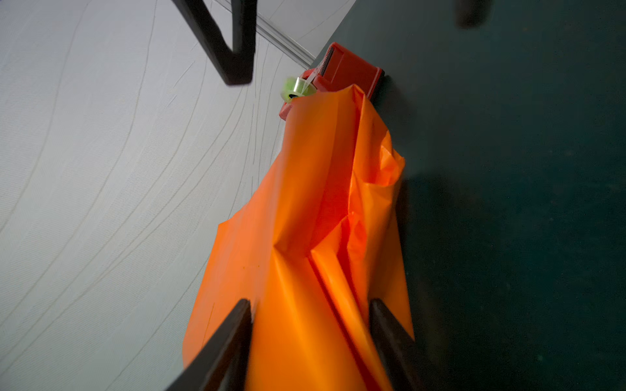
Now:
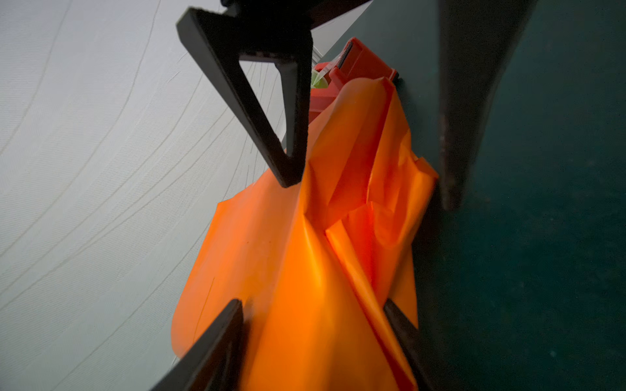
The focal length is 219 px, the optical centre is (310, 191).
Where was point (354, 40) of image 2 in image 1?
[335, 45]
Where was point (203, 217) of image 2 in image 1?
[213, 232]
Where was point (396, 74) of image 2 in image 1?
[382, 72]
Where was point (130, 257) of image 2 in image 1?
[148, 278]
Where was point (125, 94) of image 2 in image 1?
[129, 122]
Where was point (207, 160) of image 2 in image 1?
[212, 176]
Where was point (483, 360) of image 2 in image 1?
[474, 366]
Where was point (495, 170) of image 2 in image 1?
[478, 166]
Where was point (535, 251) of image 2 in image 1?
[519, 250]
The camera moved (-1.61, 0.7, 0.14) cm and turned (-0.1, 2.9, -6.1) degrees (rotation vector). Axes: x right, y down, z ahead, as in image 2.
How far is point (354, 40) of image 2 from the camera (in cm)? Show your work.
Same point in image 1: (335, 45)
Lens distortion: small, but non-square pixels can throw off triangulation
Depth ≈ 22.5 cm
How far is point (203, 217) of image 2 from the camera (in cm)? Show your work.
Same point in image 1: (213, 232)
Lens distortion: small
Corrected for the turn = (213, 232) rotated by (0.1, -2.9, 6.1) degrees = (196, 221)
Disparity in x = 196 − 203 = -7 px, too small to triangulate
Depth ≈ 47.9 cm
